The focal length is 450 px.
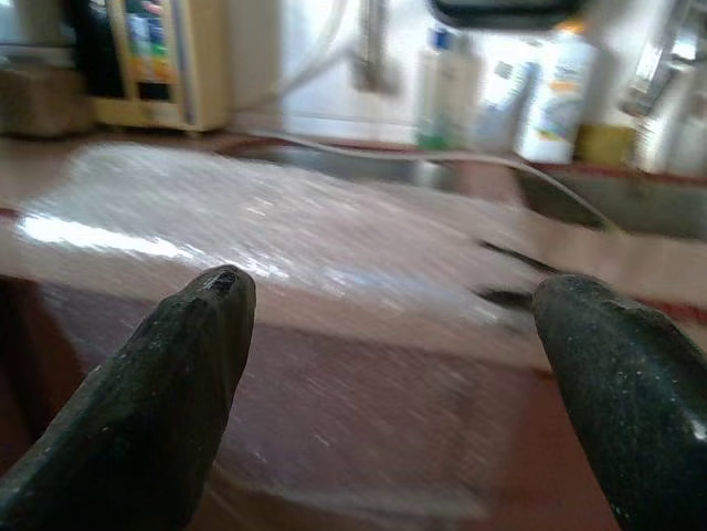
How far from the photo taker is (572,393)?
85 mm

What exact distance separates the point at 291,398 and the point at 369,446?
0.330 feet

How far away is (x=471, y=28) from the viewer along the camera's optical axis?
727 mm

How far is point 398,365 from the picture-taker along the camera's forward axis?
0.42 m

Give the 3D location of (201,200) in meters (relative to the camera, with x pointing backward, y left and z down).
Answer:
(-0.425, 0.144, -0.054)

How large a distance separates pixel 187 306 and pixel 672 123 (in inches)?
33.31

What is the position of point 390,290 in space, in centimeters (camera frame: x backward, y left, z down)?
(-34.7, -2.8, 2.4)

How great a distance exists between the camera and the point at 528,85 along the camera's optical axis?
72.7 centimetres

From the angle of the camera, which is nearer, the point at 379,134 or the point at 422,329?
the point at 422,329

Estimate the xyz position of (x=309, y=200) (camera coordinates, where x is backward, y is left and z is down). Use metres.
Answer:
(-0.418, 0.041, -0.053)

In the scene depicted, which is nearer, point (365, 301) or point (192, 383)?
point (192, 383)

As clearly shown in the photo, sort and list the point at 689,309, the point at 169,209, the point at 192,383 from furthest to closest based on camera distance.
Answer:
the point at 169,209, the point at 689,309, the point at 192,383

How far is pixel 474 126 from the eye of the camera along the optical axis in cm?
77.2

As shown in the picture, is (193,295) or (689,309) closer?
(193,295)

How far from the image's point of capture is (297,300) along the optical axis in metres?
0.37

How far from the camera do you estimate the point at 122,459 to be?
5.5 cm

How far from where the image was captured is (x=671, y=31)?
660 millimetres

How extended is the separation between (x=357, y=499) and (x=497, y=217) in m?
0.37

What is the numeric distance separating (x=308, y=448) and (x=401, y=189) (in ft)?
1.01

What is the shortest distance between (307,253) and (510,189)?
0.34 m

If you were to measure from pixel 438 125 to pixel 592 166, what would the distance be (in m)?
0.27

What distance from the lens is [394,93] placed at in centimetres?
81.0

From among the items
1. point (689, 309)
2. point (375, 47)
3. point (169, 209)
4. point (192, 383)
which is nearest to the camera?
point (192, 383)
